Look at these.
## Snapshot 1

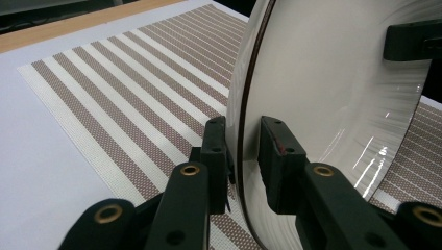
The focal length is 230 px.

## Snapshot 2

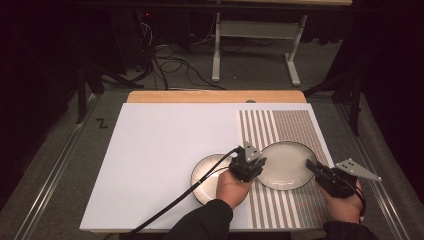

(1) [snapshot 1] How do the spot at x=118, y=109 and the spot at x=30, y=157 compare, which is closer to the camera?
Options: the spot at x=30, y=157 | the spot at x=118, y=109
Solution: the spot at x=30, y=157
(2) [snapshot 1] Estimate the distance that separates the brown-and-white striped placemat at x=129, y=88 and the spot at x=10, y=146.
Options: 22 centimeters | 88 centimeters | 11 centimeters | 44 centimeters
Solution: 11 centimeters
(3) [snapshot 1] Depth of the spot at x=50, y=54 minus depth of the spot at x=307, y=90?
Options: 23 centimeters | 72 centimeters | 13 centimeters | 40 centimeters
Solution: 13 centimeters
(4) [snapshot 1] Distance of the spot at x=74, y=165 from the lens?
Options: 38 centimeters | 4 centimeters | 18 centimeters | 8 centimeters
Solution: 18 centimeters
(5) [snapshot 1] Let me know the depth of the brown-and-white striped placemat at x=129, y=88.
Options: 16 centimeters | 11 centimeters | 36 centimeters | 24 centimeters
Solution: 24 centimeters
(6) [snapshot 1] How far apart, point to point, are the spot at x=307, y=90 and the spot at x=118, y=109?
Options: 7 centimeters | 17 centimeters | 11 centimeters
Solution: 17 centimeters
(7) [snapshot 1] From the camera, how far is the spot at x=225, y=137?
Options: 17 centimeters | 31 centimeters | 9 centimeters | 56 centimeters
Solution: 9 centimeters
